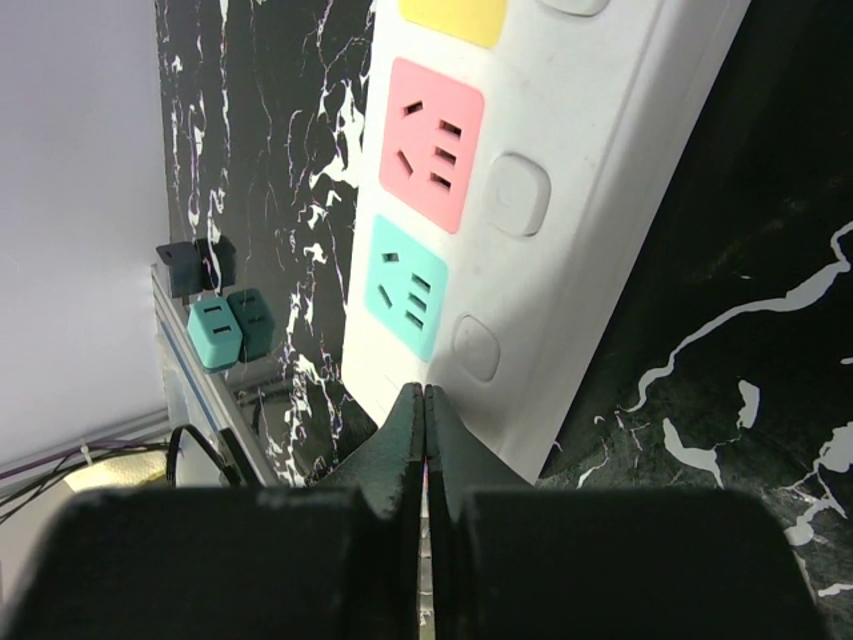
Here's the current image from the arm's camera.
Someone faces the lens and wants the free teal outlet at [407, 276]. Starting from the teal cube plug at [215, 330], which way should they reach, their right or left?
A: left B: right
A
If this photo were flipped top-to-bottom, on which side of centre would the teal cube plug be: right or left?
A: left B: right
A
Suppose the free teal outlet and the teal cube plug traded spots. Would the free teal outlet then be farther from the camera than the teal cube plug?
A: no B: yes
B
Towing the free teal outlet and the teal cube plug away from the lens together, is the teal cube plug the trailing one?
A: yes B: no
B
